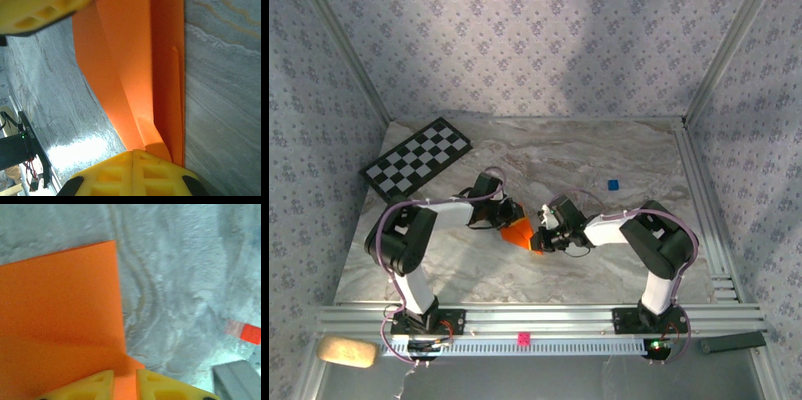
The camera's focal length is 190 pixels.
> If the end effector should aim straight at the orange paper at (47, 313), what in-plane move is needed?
left 2.9 centimeters, up 3.9 centimeters
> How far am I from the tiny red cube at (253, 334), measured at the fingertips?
around 33.4 centimeters
